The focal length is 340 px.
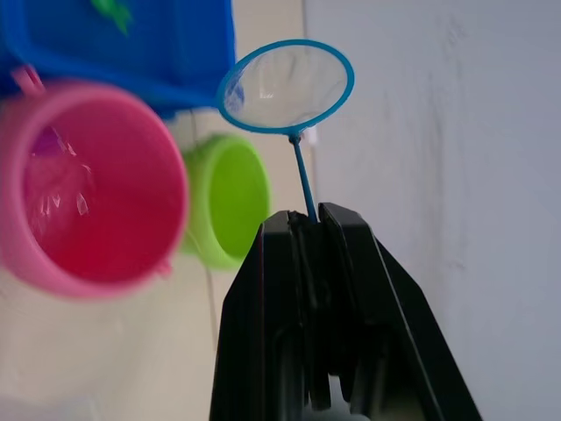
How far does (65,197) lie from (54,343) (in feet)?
0.342

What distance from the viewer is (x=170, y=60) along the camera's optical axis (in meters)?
0.308

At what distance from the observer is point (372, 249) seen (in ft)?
0.220

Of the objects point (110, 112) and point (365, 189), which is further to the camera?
point (365, 189)

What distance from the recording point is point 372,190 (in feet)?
2.142

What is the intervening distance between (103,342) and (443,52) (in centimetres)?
61.4

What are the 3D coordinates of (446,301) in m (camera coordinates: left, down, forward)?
(-0.317, 0.179, 0.653)

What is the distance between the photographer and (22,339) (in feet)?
0.721

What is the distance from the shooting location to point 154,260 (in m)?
0.213

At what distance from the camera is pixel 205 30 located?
0.300 metres

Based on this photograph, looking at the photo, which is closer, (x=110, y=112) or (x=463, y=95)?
(x=110, y=112)

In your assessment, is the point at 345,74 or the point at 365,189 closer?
the point at 345,74

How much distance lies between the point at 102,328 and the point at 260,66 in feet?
0.744

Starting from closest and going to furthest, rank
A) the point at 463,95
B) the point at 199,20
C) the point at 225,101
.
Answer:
1. the point at 225,101
2. the point at 199,20
3. the point at 463,95

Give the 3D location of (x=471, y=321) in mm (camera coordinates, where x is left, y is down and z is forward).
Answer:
(-362, 216, 646)

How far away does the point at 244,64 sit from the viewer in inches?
7.69

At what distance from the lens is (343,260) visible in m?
0.064

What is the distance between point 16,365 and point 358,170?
0.567 metres

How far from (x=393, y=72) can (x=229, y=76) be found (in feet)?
1.583

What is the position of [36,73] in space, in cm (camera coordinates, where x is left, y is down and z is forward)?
(11.4, -6.2, 15.7)

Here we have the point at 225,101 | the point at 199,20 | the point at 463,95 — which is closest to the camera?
the point at 225,101

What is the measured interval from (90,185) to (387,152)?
52.1 centimetres

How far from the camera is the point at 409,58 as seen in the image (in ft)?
1.890
